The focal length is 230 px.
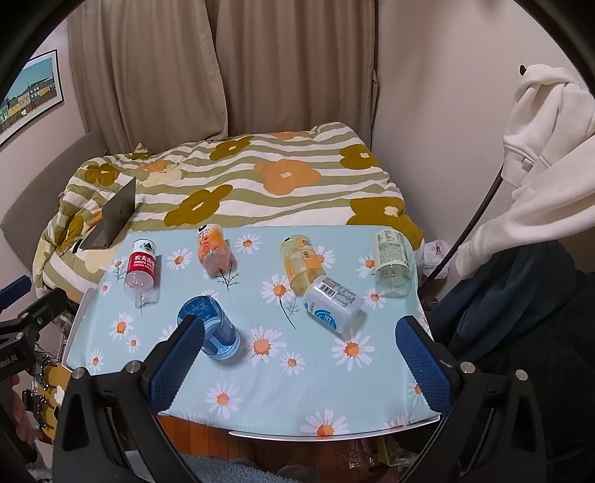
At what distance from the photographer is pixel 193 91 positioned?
107.8cm

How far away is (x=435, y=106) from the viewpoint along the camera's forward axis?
0.644m

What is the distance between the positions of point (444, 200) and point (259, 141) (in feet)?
3.217

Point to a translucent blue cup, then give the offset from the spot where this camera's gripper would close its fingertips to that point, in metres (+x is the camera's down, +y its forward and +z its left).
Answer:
[210, 327], offset (0.056, 0.130, 0.110)

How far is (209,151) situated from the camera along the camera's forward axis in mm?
1209

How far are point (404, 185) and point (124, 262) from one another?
1.208 metres

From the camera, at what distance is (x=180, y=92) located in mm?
1069

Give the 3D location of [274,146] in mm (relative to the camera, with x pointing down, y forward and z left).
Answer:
(-575, 1139, 130)

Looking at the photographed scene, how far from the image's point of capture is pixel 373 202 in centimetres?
65.6

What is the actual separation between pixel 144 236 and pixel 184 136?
1206mm

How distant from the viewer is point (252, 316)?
35.6cm

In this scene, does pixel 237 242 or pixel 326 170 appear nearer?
pixel 237 242

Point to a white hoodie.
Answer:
(539, 149)

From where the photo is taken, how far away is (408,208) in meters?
1.041

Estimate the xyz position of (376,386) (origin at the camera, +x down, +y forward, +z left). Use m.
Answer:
(0.190, 0.272, -0.112)

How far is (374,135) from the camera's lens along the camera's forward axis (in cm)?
132.3

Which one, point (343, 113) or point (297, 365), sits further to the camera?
point (343, 113)

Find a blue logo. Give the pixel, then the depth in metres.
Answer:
(326, 319), 0.311 metres

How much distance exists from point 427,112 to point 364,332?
921 millimetres

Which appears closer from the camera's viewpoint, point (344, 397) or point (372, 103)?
point (344, 397)
